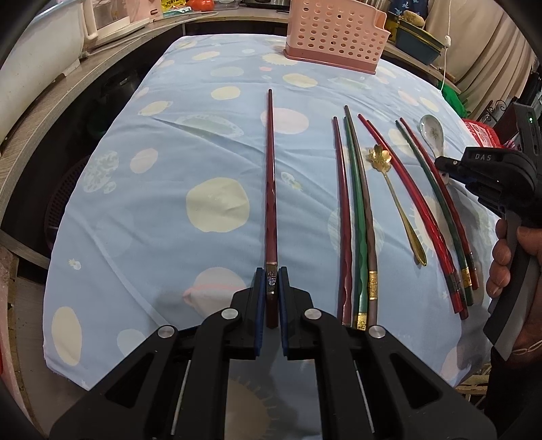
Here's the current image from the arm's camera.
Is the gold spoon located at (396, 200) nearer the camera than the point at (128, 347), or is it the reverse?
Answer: point at (128, 347)
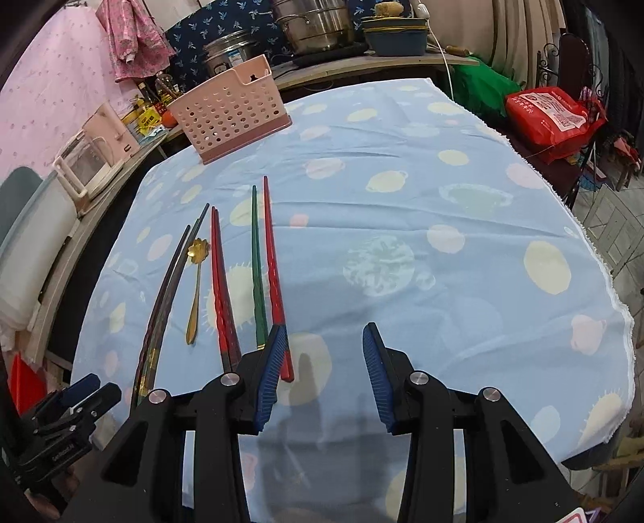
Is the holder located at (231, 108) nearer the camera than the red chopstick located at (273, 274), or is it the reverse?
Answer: red chopstick
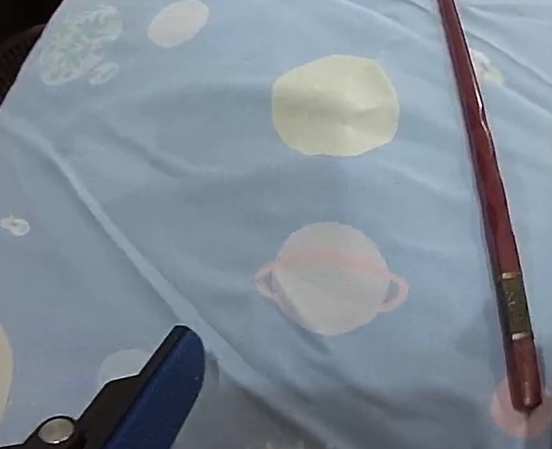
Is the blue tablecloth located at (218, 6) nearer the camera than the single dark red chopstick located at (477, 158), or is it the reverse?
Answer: single dark red chopstick
